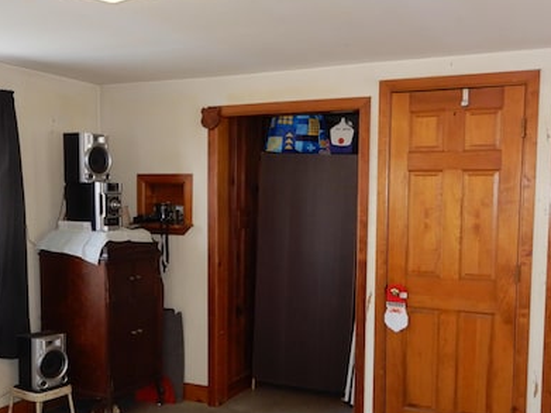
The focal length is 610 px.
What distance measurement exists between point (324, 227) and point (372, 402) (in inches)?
54.8

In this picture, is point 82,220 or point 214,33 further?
point 82,220

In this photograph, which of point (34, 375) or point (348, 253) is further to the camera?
point (348, 253)

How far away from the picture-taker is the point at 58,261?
415 centimetres

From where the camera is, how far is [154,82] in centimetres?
459

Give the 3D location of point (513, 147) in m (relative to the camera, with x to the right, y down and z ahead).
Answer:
(1.34, -0.33, 3.46)

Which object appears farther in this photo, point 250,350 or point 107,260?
point 250,350

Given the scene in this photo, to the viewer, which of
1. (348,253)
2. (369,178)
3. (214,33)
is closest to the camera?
(214,33)

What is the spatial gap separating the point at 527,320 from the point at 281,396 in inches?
80.4

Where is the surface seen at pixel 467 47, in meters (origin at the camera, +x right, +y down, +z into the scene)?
(1.04, -0.86, 3.38)

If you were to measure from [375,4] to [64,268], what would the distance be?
8.78ft

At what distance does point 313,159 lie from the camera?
4694 millimetres

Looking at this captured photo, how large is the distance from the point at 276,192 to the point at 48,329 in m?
1.93

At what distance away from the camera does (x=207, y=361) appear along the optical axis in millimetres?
4456

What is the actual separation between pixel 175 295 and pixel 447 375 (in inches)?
81.1

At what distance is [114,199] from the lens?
13.6ft

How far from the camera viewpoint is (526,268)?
11.2ft

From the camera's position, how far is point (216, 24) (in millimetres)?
2971

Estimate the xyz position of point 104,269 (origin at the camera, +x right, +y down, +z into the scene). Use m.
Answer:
(-1.09, 0.41, 3.93)

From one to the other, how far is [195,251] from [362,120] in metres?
1.56

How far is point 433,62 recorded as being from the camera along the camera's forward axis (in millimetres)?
3661

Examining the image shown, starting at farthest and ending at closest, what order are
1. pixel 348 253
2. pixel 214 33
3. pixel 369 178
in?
pixel 348 253 > pixel 369 178 > pixel 214 33

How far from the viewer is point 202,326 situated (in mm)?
4487
